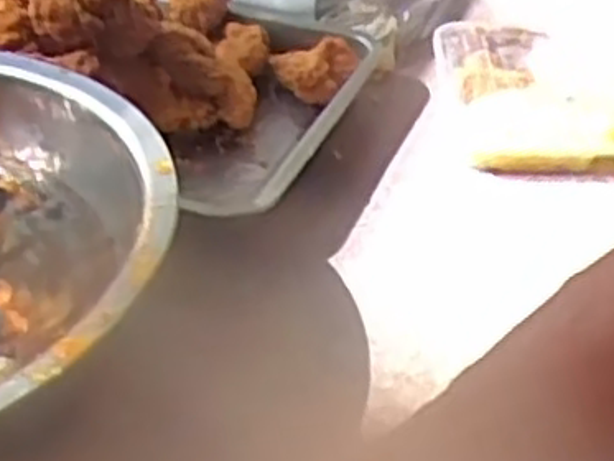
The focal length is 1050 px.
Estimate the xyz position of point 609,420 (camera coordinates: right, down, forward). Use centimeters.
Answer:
(10.0, 6.3, 34.7)

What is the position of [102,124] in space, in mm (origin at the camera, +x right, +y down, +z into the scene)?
(-133, -69, 683)

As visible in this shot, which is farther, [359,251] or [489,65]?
[489,65]

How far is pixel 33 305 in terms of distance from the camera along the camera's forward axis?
635 millimetres

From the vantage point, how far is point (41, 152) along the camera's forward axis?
0.73 metres

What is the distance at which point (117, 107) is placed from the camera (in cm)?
68.1

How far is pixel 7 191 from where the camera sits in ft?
2.34

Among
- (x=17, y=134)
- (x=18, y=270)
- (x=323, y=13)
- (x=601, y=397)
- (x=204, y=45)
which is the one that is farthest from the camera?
(x=323, y=13)

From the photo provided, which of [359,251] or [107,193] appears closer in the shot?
[107,193]

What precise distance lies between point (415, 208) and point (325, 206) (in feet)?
0.24

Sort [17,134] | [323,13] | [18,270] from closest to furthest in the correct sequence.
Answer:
1. [18,270]
2. [17,134]
3. [323,13]

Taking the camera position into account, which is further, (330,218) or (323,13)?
(323,13)

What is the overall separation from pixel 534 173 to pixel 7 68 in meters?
0.40

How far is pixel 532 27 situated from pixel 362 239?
308 millimetres

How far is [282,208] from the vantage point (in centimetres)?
72.7

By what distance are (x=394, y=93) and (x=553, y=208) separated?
0.21 m

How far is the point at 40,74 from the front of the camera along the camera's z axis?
71.8 cm

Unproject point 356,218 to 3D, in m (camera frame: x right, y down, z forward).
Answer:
(0.037, -0.009, 0.793)

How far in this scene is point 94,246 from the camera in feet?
2.24

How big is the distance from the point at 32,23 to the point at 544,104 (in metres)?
0.40

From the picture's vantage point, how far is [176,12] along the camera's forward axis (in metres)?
0.89

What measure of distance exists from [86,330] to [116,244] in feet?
0.55

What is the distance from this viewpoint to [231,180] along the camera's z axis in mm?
805
